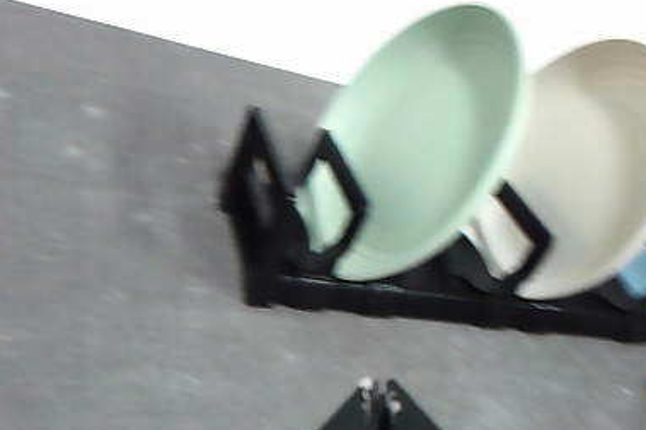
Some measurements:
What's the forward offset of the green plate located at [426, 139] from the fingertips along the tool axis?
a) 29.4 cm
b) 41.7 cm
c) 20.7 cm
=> b
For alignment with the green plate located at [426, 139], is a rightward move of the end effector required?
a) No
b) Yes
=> b
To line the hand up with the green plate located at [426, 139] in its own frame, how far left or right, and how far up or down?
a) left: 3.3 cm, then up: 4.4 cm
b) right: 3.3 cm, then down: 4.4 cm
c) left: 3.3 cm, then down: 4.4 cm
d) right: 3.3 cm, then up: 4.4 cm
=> b
